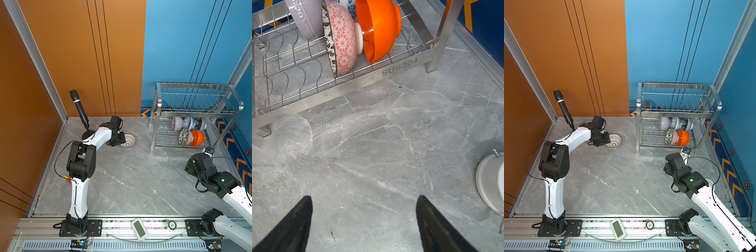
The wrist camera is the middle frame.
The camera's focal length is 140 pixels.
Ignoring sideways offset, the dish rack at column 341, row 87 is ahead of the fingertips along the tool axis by 18.2 cm.
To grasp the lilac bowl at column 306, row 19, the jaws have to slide left.
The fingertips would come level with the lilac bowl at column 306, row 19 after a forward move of 26.7 cm.
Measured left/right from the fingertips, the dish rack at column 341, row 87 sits 4.1 cm left.
